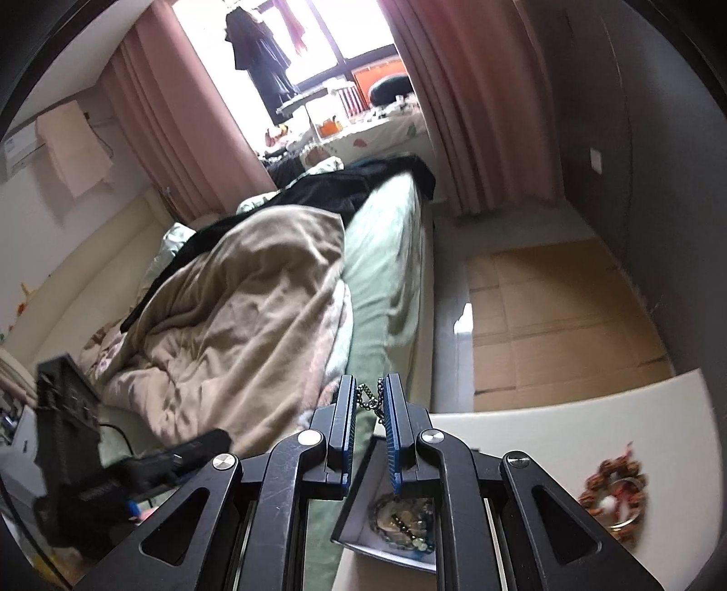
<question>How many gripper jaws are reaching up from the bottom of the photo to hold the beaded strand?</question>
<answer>There are two gripper jaws.</answer>
<question>How far away does the box at pixel 363,508 sit from the point where this was shot?</question>
<answer>I'd say 22.7 cm.</answer>
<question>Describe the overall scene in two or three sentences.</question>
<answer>A bedroom is seen from behind a dark gripper, with an unmade bed on the left and a bright window framed by pinkish curtains at the back. Clothes hang by the window, and a flattened piece of cardboard lies on the floor beside a dark wall. In the foreground, a white table holds a small open box of beaded jewelry and a reddish-brown beaded item.</answer>
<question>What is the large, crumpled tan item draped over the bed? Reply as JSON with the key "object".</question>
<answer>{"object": "blanket"}</answer>
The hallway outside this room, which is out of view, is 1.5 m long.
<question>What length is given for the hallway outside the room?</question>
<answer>1.5 m</answer>
